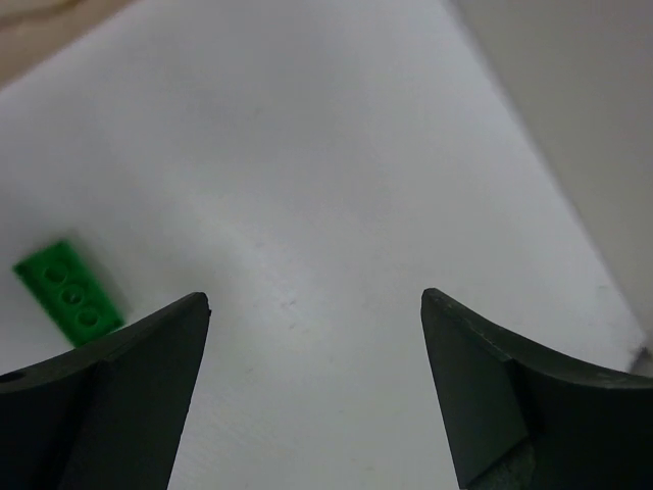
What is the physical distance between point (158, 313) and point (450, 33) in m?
0.368

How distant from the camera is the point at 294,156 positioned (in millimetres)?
314

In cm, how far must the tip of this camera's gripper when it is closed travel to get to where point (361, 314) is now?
19.8

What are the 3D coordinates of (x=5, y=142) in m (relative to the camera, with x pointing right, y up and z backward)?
(-0.192, 0.063, -0.237)

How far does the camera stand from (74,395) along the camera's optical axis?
2.82 inches

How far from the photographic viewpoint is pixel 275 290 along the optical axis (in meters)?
0.310

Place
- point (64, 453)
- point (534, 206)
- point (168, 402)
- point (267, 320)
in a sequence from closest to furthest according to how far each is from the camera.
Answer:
point (64, 453) → point (168, 402) → point (267, 320) → point (534, 206)

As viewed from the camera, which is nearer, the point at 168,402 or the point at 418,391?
the point at 168,402

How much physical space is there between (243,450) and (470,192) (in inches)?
11.83

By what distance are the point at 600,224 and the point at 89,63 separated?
47.1 cm

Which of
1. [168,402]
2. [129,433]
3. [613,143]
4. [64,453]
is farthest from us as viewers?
[613,143]

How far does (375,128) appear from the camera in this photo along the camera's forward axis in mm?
343

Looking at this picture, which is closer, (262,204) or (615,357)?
(262,204)

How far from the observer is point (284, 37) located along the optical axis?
12.13 inches

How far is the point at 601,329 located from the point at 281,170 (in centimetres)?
42.8

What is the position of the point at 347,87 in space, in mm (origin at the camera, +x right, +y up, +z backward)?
(15, 132, -331)

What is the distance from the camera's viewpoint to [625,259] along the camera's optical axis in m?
0.422

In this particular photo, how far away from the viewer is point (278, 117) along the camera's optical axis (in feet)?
1.009

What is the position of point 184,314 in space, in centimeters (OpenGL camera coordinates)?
(-4.4, -2.1, -12.4)

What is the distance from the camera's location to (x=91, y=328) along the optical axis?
0.823ft

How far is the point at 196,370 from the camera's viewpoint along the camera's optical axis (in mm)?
136

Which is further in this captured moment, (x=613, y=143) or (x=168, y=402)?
(x=613, y=143)

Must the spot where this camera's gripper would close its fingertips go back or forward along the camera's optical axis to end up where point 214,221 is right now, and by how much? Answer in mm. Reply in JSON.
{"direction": "forward", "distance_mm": 140}

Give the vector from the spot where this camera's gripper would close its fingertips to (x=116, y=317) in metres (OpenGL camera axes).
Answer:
(-0.132, -0.026, -0.110)

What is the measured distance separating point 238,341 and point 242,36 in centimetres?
22.5

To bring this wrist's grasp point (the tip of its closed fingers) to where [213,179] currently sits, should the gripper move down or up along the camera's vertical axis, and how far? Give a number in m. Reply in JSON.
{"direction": "up", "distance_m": 0.069}

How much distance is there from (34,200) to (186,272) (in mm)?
100
